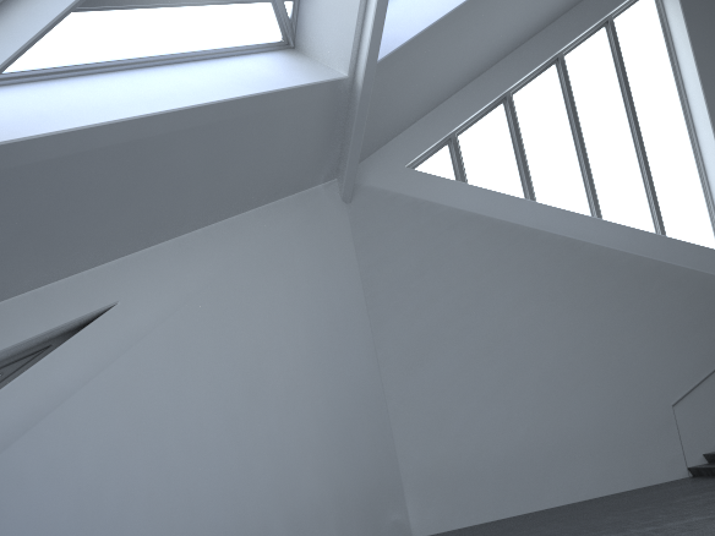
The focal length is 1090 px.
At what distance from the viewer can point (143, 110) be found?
12079mm

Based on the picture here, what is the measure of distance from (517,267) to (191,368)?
24.2 feet

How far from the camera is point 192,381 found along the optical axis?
13.3 meters

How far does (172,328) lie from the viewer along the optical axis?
519 inches

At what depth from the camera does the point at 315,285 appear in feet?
54.1

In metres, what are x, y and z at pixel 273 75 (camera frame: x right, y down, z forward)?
(-1.15, -2.65, 15.03)

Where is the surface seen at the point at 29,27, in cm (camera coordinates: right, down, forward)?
(-274, -201, 914)

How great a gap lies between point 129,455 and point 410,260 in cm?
747

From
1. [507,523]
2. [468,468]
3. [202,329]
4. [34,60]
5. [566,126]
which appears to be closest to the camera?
[34,60]

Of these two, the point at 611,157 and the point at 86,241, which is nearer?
the point at 86,241

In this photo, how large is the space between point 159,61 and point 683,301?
1080 cm

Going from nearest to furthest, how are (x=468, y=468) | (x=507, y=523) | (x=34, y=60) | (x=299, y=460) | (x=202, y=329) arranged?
(x=34, y=60), (x=202, y=329), (x=299, y=460), (x=507, y=523), (x=468, y=468)

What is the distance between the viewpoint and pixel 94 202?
1196 centimetres

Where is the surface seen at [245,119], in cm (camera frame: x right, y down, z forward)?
(-145, -192, 1411)

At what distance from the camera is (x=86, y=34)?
40.0 feet

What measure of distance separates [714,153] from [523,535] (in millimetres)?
10110

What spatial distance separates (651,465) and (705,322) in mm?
2913

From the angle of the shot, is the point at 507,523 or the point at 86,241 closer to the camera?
the point at 86,241

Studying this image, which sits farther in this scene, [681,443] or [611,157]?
[611,157]

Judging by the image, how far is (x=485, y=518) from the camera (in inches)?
690

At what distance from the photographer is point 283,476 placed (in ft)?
47.3

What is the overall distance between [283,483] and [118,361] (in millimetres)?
3308

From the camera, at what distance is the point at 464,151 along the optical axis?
19.7m
